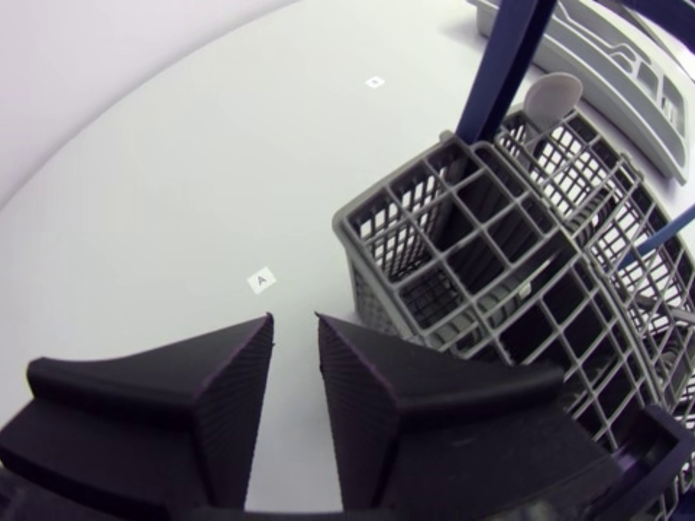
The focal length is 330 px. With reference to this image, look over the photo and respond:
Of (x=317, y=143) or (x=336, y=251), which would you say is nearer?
(x=336, y=251)

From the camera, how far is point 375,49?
334mm

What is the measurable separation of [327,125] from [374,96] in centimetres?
6.1

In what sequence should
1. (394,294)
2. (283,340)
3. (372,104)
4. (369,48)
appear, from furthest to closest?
(369,48)
(372,104)
(283,340)
(394,294)

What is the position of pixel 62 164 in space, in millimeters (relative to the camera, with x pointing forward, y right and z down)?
(310, -385, -128)

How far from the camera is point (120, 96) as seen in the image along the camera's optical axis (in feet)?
1.161

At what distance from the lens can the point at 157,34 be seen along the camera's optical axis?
322mm

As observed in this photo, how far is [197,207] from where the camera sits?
0.859ft

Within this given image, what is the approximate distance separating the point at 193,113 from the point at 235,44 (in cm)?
14.9

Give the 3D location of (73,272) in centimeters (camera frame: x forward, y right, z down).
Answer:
(24.4, -27.1, 1.8)

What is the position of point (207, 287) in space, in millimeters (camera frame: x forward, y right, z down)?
(233, -105, 22)

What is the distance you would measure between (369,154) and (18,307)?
423 mm

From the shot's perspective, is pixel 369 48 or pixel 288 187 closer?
pixel 288 187

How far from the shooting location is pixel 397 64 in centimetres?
32.0

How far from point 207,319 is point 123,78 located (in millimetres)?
391

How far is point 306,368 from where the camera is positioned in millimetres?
208

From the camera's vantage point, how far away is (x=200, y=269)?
0.785 feet

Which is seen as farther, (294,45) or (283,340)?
(294,45)

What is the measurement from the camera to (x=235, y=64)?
0.343 meters

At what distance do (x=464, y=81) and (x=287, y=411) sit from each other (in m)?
0.353

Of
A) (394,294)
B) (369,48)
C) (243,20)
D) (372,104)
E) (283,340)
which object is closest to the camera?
(394,294)

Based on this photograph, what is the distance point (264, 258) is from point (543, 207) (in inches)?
7.54

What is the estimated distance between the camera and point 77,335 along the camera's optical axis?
0.219 meters
